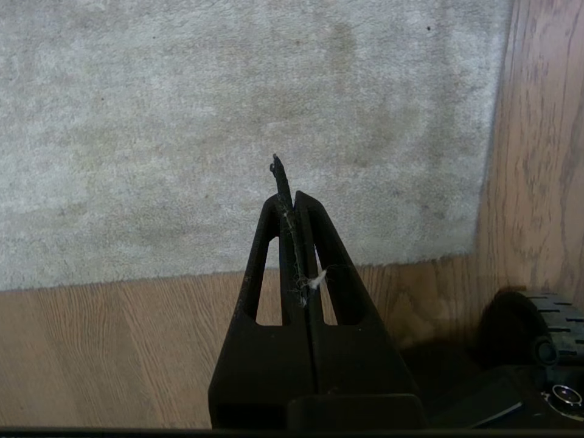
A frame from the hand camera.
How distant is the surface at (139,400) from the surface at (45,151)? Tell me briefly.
Best guess: 16.7 inches.
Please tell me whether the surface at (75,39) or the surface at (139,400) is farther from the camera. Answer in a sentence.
I think the surface at (139,400).
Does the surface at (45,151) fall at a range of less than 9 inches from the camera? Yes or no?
No.
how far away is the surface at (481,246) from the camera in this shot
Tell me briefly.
Maybe 21.4 inches.
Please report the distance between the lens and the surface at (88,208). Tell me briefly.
Roughly 19.2 inches from the viewpoint.
